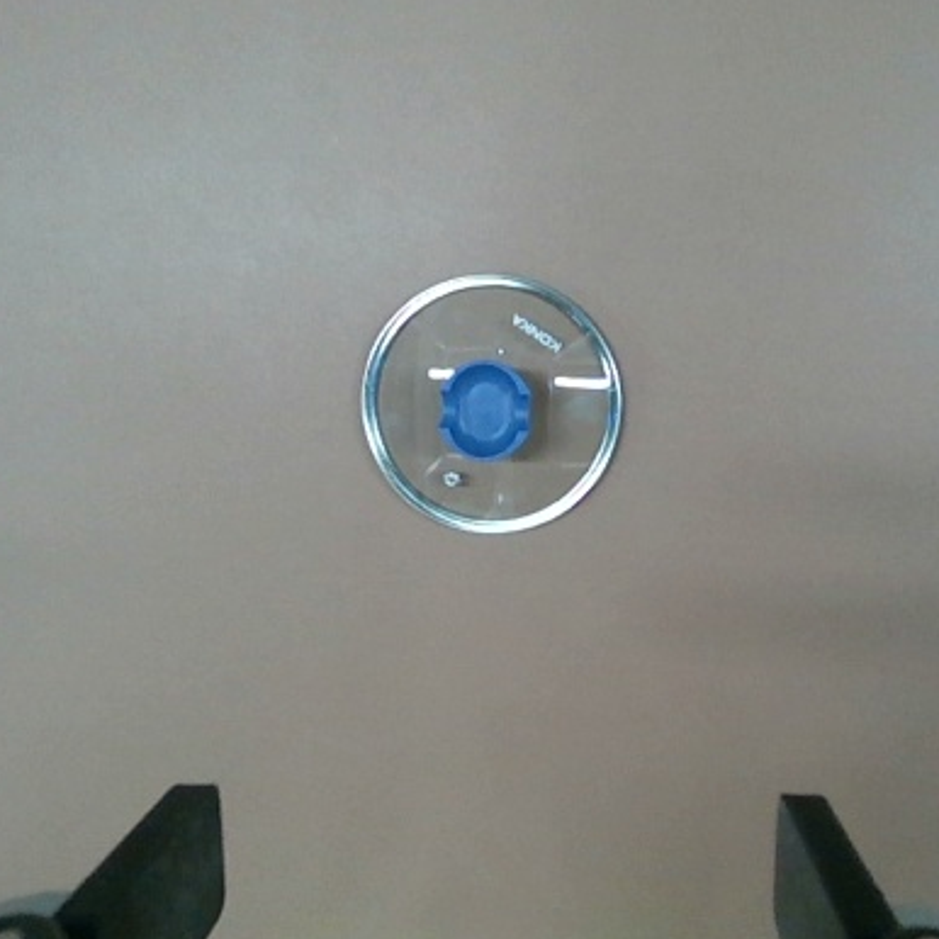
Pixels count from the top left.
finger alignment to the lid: 3.0 cm left and 7.7 cm up.
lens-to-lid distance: 57.8 cm.
